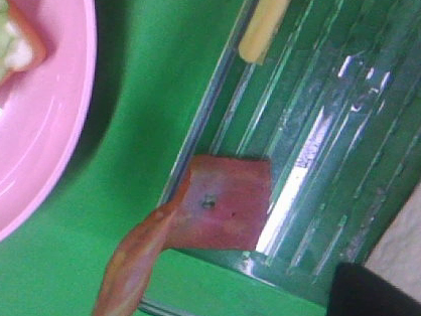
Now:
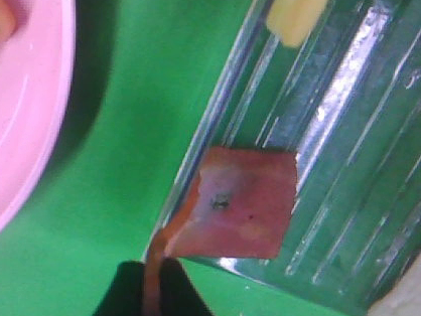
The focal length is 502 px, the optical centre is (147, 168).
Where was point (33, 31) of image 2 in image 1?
[61, 59]
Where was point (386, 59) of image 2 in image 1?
[338, 86]
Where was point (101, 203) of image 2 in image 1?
[108, 203]
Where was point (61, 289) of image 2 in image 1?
[72, 278]
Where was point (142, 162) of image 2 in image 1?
[143, 168]
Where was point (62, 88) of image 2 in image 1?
[83, 101]
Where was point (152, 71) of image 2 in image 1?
[153, 94]
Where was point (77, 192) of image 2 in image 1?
[88, 193]
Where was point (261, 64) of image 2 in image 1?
[240, 89]
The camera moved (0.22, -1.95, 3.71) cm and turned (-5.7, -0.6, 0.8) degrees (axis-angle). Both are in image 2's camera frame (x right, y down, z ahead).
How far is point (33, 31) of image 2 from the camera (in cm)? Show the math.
In image 1: (61, 59)
Lens distortion: small
Without the rotation = (61, 59) rotated by (5.7, 0.6, -0.8) degrees = (62, 7)
Shift in x = 62 - 33 = 29 px
Pixels from centre = 62 - 147 = -85 px
Depth = (focal length · move right - pixels from centre · move ahead) / shift = (502 · 0.22 - (-85) · 3.71) / 29 = (110.44 - (-315.35)) / 29 = 425.79 / 29 = 14.7 cm
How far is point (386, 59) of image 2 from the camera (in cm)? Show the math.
In image 1: (338, 86)
Lens distortion: small
Without the rotation = (338, 86) rotated by (5.7, 0.6, -0.8) degrees = (347, 30)
Shift in x = 347 - 386 = -39 px
Pixels from centre = 347 - 147 = 200 px
Depth = (focal length · move right - pixels from centre · move ahead) / shift = (502 · 0.22 - 200 · 3.71) / (-39) = (110.44 - 742) / (-39) = -631.56 / (-39) = 16.2 cm
